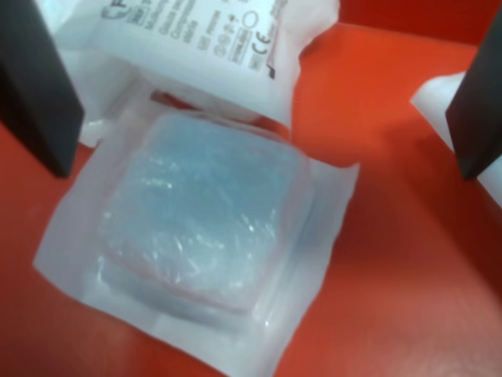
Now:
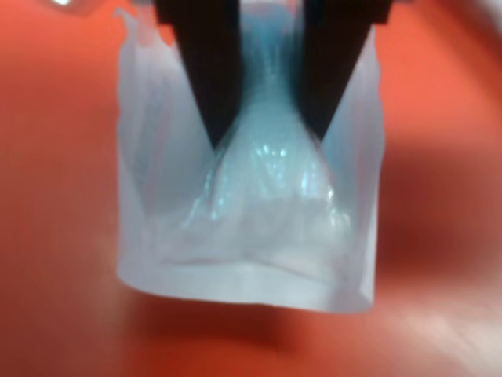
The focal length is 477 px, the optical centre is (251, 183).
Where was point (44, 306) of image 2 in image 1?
out of view
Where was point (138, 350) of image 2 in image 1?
out of view
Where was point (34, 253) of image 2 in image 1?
out of view
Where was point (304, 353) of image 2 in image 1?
out of view
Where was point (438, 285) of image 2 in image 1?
out of view
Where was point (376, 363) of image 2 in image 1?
out of view
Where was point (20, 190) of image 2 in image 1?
out of view
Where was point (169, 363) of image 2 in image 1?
out of view
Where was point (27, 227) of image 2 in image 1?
out of view
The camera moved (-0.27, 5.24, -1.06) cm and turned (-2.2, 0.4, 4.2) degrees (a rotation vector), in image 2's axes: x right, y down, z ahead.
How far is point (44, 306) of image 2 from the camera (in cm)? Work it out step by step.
Same point in image 1: out of view, so can't triangulate
Depth ≈ 13.2 cm
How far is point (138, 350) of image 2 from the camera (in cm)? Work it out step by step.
Same point in image 1: out of view, so can't triangulate
Depth ≈ 12.5 cm
